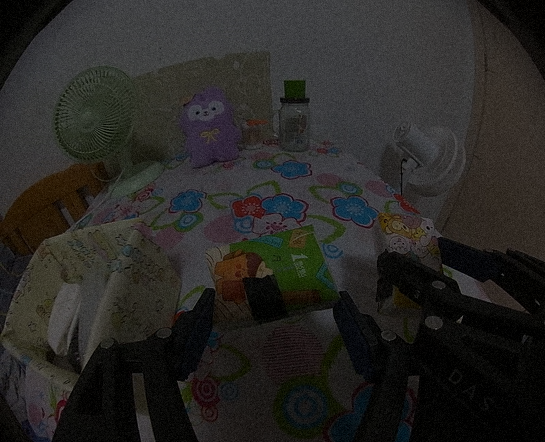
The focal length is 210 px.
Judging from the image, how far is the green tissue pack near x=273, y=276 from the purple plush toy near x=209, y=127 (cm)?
44.3 cm

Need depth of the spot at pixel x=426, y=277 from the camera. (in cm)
8.2 cm

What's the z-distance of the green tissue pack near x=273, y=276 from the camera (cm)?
11.3 cm

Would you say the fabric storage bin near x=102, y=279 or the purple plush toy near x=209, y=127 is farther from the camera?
the purple plush toy

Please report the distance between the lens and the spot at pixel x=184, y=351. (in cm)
6.5 cm

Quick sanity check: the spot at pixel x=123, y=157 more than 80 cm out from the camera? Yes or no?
no

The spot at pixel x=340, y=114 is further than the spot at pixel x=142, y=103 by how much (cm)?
17.1 cm

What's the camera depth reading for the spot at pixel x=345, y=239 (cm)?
26.4 cm

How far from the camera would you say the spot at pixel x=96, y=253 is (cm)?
16.5 cm

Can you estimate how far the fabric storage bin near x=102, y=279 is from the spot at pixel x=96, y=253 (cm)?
3.1 cm

